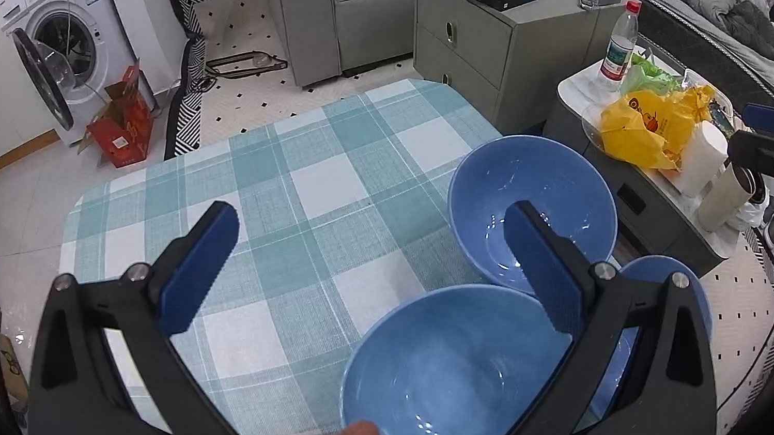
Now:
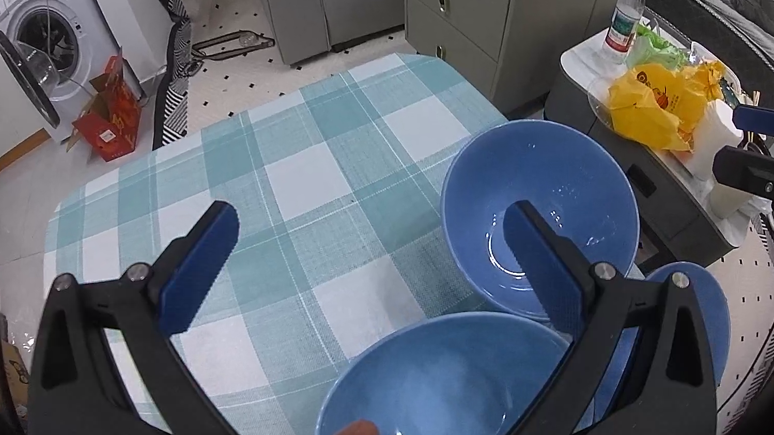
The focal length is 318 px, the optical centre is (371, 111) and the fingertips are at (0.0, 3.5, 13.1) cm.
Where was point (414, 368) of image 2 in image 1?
[420, 344]
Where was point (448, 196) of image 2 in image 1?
[454, 200]
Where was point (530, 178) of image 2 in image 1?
[525, 187]
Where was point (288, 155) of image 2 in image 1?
[311, 164]
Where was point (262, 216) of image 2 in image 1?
[287, 215]
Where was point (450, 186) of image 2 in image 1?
[455, 191]
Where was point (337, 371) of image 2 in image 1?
[352, 350]
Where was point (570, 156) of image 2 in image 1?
[558, 167]
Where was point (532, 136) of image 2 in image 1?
[526, 149]
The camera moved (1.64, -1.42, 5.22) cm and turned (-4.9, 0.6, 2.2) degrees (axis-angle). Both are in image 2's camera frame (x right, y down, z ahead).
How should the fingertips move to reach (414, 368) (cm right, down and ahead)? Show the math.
Match in image 1: (420, 344)
Lens distortion: too large to triangulate
Depth: about 16.7 cm
Right of the camera: about 3.0 cm
Down from the camera: about 18.1 cm
Offset = (right, down, depth) - fingertips = (3.0, 18.1, 16.7) - (0.0, 3.5, 13.1) = (3.0, 14.6, 3.6) cm
Between the fingers? no
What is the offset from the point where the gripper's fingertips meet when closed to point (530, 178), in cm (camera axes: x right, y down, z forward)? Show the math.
Match in image 1: (525, 187)
Lens distortion: noticeable, but triangulation still works here
Without the rotation = (525, 187) rotated by (4.9, -0.6, -2.2) degrees = (521, 153)
Parallax in y = 153 - 178 = -25 px
Pixels from centre = 153 - 111 = 42 px
Depth = (focal length * move down - pixels from centre * move ahead) / parallax = (318 * (-1.42) - 42 * 5.22) / (-25) = (-451.56 - 219.24) / (-25) = -670.8 / (-25) = 26.8 cm
Right of the camera: about 15.0 cm
Down from the camera: about 6.3 cm
Offset = (right, down, depth) - fingertips = (15.0, 6.3, 26.8) - (0.0, 3.5, 13.1) = (15.0, 2.8, 13.7) cm
Between the fingers? no
